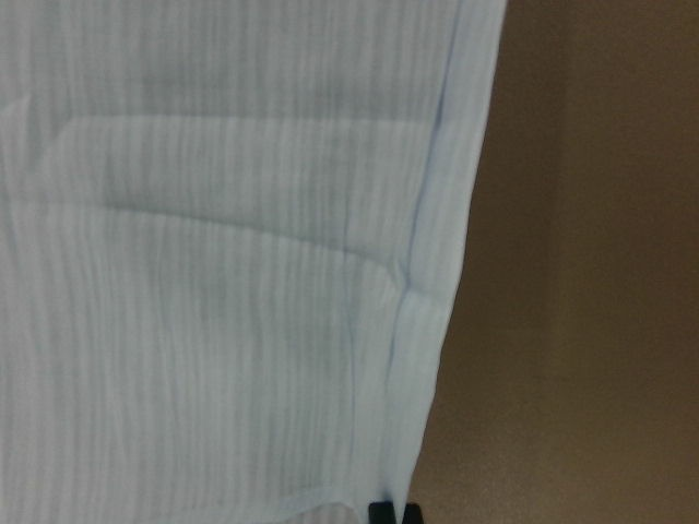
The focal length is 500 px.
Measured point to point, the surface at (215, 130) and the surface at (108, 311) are 3 inches apart.
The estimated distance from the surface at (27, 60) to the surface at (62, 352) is 4 inches.
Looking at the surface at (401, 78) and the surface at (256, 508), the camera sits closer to the surface at (401, 78).
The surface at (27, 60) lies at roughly 6 inches from the camera.
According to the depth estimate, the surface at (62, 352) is 7 inches from the camera.
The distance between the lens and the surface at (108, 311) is 6 inches.
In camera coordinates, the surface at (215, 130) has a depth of 6 inches.
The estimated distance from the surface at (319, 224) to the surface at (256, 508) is 4 inches.
